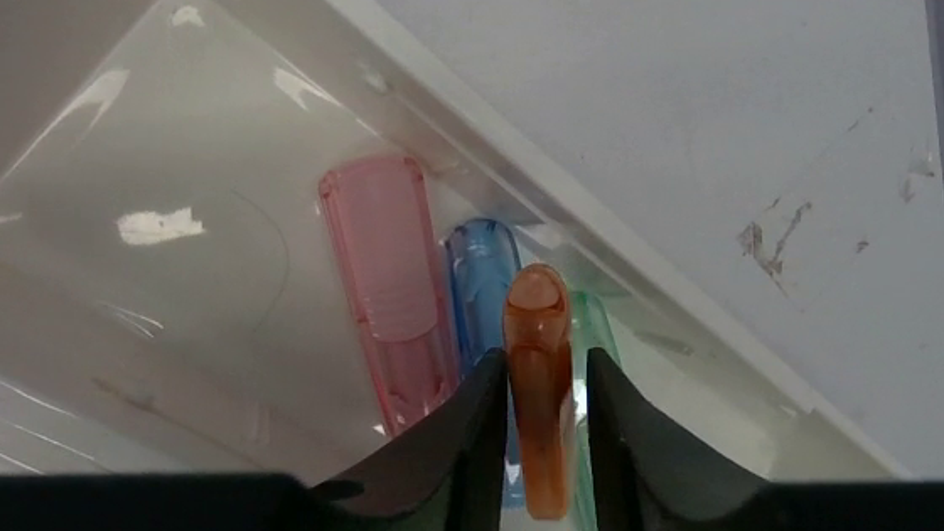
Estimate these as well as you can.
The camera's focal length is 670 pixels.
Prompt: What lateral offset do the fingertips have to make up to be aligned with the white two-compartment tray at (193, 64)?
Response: 8.8 cm to the left

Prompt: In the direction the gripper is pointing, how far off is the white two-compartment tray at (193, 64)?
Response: 6.2 cm

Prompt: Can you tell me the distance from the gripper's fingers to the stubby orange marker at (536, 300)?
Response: 1.5 cm

